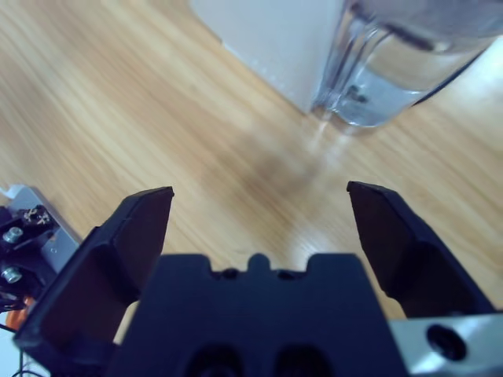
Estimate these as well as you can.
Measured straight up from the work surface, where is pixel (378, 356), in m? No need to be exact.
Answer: 0.20 meters
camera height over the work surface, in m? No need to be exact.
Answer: 0.24 meters
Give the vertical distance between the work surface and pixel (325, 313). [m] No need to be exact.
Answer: 0.20 meters
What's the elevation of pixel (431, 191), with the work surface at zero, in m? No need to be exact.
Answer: 0.00 meters
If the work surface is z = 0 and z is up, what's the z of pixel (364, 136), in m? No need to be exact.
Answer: 0.00 meters
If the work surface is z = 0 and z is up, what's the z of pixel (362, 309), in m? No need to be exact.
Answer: 0.19 meters
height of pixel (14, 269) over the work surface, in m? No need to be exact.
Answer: 0.04 meters
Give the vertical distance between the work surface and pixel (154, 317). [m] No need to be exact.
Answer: 0.20 meters
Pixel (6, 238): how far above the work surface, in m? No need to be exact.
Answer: 0.04 meters
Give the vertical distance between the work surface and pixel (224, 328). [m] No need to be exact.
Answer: 0.20 meters
